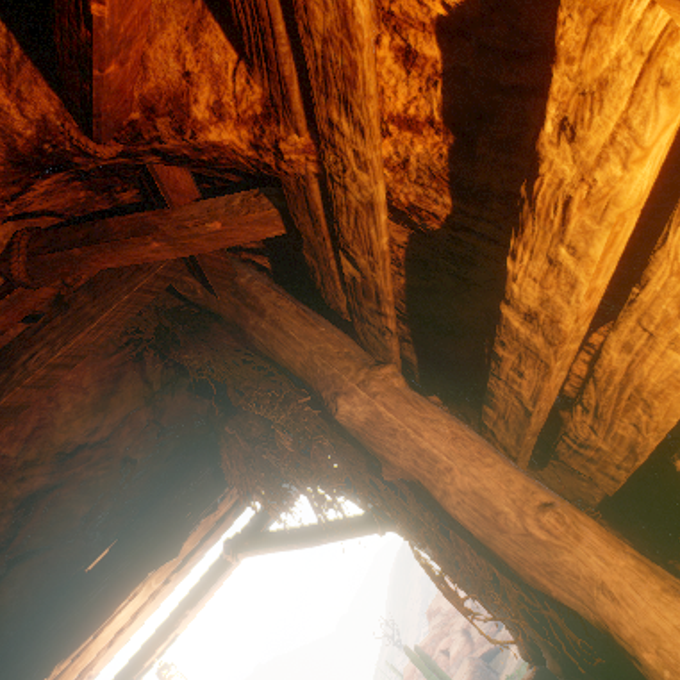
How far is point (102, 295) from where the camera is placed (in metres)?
2.96

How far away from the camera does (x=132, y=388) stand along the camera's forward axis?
12.7 ft

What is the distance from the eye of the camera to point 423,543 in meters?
2.76

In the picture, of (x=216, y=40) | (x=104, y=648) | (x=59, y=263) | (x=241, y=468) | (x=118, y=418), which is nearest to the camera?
(x=216, y=40)

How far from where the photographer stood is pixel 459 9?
1232 mm

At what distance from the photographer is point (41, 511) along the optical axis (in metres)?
3.89

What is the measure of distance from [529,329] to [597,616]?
1280 mm

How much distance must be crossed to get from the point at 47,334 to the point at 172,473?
2.27 metres

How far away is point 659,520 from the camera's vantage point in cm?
308

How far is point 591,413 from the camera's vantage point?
1888 millimetres

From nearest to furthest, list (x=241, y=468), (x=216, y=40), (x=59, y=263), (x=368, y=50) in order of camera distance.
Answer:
(x=368, y=50) < (x=216, y=40) < (x=59, y=263) < (x=241, y=468)

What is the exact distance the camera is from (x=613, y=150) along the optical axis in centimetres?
107

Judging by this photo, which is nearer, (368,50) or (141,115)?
(368,50)

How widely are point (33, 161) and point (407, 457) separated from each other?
77.5 inches

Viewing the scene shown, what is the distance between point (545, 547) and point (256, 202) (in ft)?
6.05

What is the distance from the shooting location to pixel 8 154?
2023 millimetres

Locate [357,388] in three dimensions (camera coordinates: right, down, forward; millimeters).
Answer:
(80, 212, 2742)

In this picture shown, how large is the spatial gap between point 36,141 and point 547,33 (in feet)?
5.84

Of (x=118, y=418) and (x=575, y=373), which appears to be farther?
(x=118, y=418)

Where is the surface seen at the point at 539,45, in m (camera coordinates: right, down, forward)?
(0.44, -0.66, 1.22)

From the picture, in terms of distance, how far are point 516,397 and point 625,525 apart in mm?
1729

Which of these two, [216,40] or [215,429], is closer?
[216,40]

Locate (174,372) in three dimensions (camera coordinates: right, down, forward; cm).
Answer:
(-119, 21, 410)
